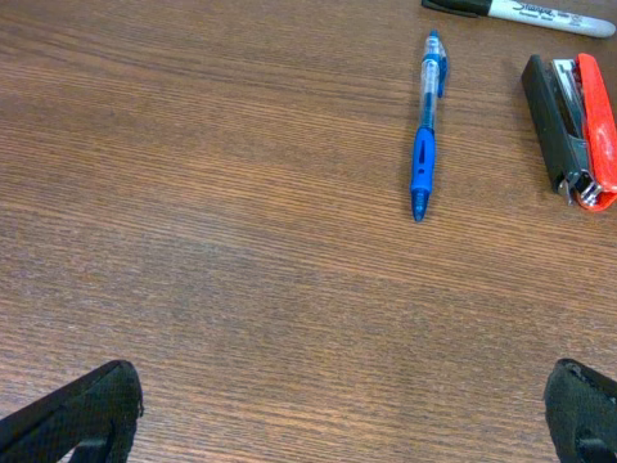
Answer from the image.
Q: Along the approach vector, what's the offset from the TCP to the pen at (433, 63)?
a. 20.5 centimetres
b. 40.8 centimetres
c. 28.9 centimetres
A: a
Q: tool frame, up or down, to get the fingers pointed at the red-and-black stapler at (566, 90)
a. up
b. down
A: a
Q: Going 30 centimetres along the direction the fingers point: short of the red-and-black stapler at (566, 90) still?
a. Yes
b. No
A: b
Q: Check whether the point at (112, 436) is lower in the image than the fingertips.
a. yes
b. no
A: a
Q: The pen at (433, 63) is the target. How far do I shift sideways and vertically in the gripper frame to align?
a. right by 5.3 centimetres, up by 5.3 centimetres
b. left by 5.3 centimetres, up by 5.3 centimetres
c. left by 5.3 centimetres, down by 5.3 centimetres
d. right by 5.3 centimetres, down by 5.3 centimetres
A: a
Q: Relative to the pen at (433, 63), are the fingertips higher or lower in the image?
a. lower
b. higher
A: a
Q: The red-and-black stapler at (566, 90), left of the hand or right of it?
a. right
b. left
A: a
